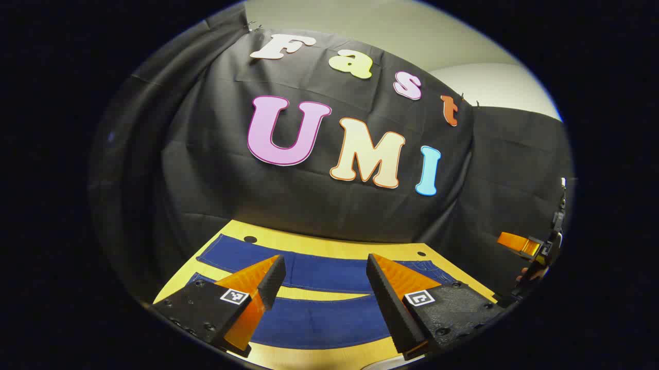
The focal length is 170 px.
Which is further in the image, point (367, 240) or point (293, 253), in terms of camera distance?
point (367, 240)

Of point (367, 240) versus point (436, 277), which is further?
point (367, 240)

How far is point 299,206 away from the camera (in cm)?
63.6

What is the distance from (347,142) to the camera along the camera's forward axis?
60.0 centimetres

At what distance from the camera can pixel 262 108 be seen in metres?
0.546

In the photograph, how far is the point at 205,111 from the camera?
1.592 ft

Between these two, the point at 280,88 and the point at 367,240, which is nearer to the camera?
the point at 280,88

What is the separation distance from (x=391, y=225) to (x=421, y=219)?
17.8cm

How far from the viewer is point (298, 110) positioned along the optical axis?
1.888ft

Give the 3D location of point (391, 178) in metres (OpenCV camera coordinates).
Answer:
(0.253, -0.043, 0.633)

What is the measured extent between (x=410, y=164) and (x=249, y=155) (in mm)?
665

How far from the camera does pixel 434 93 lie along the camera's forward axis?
2.072 feet

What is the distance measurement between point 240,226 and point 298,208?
29.9 cm

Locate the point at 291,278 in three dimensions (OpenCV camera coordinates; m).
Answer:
(-0.112, 0.303, 0.410)

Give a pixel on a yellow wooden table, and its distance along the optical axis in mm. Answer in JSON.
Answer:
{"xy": [329, 245], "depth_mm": 659}

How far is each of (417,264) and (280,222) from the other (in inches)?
24.78

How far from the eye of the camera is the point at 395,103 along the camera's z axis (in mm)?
623

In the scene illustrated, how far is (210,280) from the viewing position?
0.928ft
